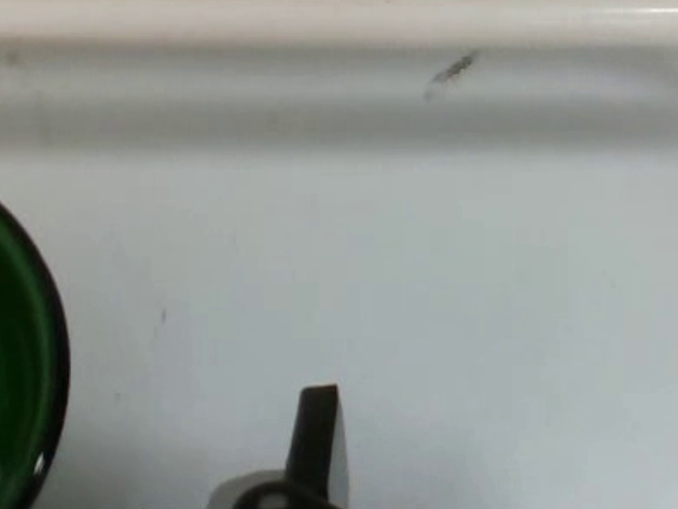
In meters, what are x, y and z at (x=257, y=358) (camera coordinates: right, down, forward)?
(-0.028, 0.035, 0.358)

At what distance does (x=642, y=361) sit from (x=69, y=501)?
0.198m

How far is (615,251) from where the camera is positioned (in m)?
0.365

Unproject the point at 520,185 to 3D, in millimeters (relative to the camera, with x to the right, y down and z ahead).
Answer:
(65, -25, 373)

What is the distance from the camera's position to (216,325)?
0.361 m

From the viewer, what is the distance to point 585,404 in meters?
0.351

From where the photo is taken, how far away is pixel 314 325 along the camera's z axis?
1.183 ft

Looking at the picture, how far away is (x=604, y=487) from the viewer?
34.5 centimetres

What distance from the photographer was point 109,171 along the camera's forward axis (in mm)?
378

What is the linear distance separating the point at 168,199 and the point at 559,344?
0.482ft

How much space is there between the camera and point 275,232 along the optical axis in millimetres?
370

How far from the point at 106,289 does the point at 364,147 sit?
0.339 feet

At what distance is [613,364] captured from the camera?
13.97 inches

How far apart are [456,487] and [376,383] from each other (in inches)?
1.72

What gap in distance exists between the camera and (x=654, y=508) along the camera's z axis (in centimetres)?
34.3

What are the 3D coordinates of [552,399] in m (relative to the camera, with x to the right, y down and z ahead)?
(0.073, 0.050, 0.352)

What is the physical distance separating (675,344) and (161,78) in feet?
0.674

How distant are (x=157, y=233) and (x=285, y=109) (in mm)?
64
